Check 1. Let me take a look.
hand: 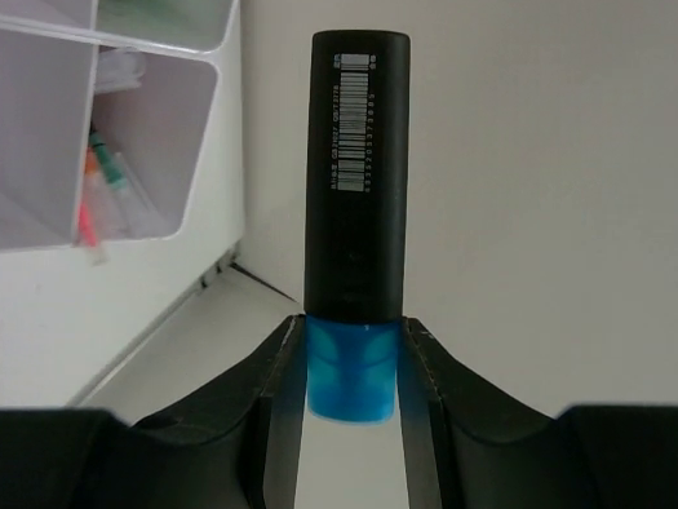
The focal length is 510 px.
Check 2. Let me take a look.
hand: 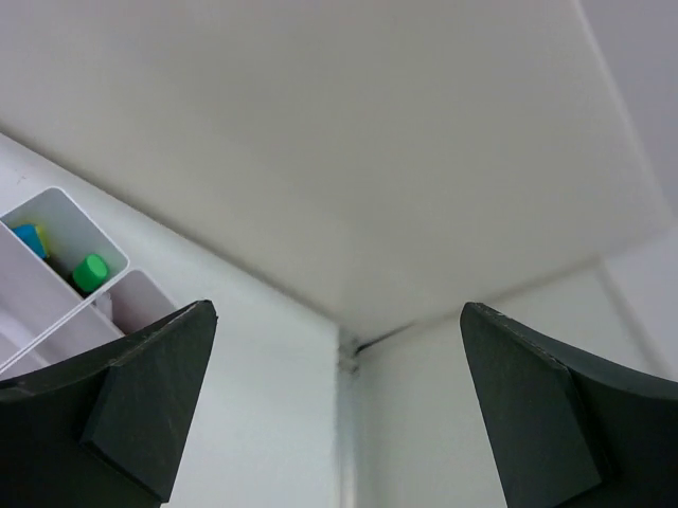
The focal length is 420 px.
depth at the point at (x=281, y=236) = 59 cm.
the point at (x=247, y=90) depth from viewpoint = 42 cm.
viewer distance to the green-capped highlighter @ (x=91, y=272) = 37 cm.
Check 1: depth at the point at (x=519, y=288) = 45 cm.
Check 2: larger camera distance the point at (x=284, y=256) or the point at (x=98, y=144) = The point at (x=284, y=256).
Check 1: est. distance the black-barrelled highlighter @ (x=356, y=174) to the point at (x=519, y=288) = 36 cm.
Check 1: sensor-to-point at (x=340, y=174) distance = 12 cm.
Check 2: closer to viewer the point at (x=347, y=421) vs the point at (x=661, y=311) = The point at (x=661, y=311).
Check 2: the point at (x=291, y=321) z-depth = 71 cm.
